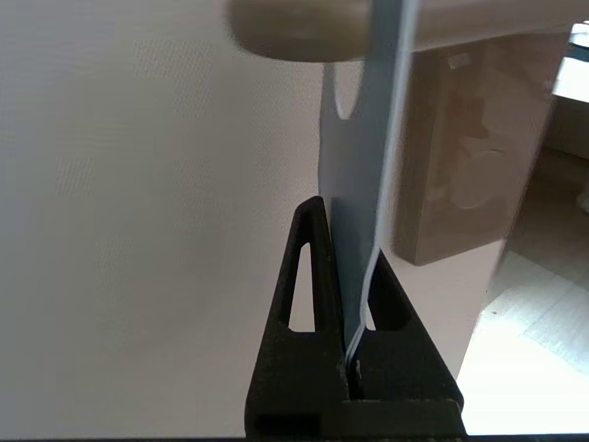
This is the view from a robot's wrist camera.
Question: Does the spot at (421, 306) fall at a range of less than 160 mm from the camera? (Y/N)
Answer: N

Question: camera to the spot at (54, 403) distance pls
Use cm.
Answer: 20.6 cm

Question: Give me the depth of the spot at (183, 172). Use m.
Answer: 0.166 m

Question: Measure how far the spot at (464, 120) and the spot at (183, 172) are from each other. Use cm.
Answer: 13.1 cm

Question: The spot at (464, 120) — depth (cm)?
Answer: 19.0 cm

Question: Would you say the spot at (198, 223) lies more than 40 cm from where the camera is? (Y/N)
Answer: N

